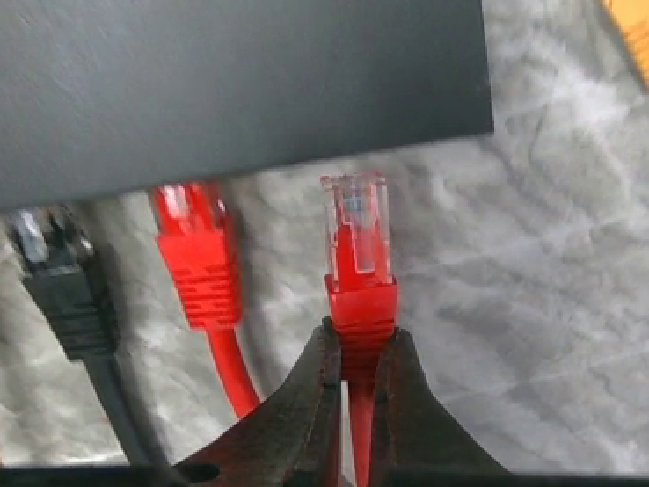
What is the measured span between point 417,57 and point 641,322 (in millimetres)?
86

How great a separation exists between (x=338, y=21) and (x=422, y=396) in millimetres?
59

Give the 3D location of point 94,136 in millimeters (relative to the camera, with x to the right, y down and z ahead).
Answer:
(-38, -18, 118)

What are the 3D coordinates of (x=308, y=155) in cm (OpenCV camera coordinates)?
(-0.2, -1.5, 11.6)

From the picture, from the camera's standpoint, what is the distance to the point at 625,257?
0.479ft

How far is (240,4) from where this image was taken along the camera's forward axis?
10.8cm

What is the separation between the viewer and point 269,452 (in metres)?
0.08

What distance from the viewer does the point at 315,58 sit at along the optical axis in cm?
11.0

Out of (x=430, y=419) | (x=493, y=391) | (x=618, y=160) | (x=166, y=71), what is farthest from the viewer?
(x=493, y=391)

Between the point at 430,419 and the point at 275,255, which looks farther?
the point at 275,255

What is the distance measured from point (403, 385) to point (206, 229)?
5.0cm

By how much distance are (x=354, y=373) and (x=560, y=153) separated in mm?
64

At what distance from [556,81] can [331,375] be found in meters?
0.07

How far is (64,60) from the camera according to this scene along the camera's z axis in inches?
4.46

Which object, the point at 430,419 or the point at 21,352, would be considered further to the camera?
the point at 21,352

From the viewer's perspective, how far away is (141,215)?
0.15 m

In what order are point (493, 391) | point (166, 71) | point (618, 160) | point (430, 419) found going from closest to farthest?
point (430, 419) < point (166, 71) < point (618, 160) < point (493, 391)

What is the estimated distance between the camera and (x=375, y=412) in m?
0.10

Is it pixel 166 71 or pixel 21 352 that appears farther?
pixel 21 352

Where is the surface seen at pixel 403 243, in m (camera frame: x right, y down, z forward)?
(0.017, 0.000, 0.148)

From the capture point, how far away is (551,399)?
0.528 feet

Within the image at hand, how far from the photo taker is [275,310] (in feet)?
0.51
